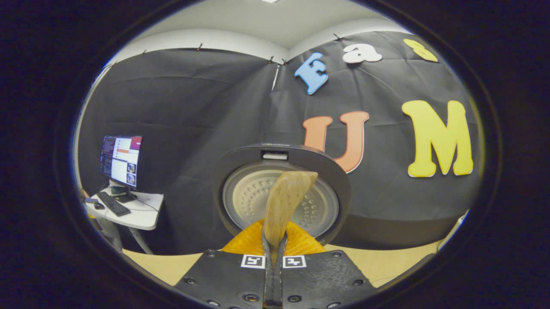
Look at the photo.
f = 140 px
1. Am I right that the point at <304, 109> is closer to the camera than the spoon handle at <286, 199>, or not?
A: Yes B: No
B
2. Let me know how far beyond the point at <282, 255> the lid at <240, 201> sits along the viewing direction.
A: 31.0 centimetres B: 10.1 centimetres C: 17.7 centimetres
B
3. What's the camera's distance to the point at <228, 174>?
A: 9.9 centimetres B: 16.3 centimetres
B
4. distance camera the point at <349, 228>
A: 46.5 centimetres B: 26.3 centimetres
A
5. Is the point at <299, 159> located more distant from the camera compared to the point at <237, 77>?
A: No B: Yes
A
6. What's the z-distance of the point at <175, 240> from the camera?
A: 41.6 centimetres B: 73.7 centimetres C: 23.5 centimetres D: 13.2 centimetres
B
7. Estimate how far the spoon handle at <286, 199> lies from the point at <349, 228> in the physical scene.
A: 26.1 centimetres B: 37.5 centimetres C: 53.8 centimetres D: 18.2 centimetres
C
